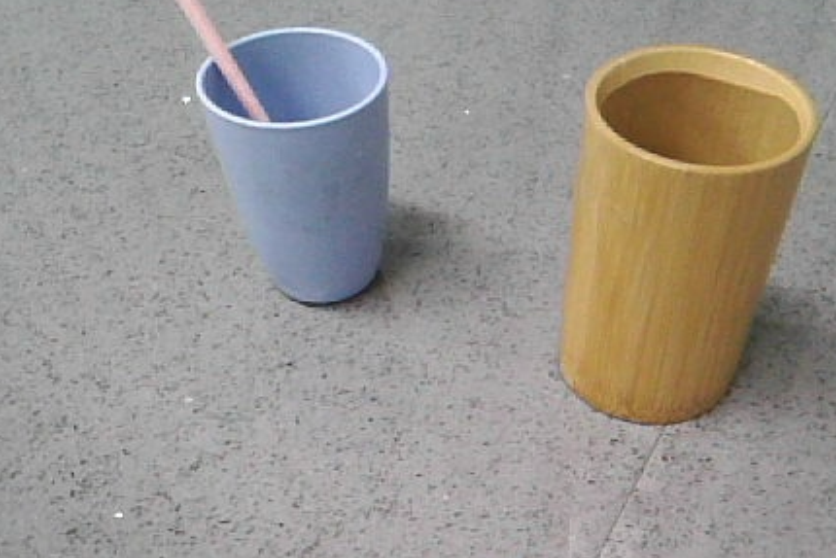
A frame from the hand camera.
(1) If the bamboo cylinder at x=700, y=135 is struck on the side facing away from the blue cup, which way does it get knocked from the camera's view, right or left?
Solution: Left.
(2) To spot the bamboo cylinder at x=700, y=135 near the beginning of an edge-to-edge sweep of the photo, should the sweep begin at the right or left edge?
Solution: Right.
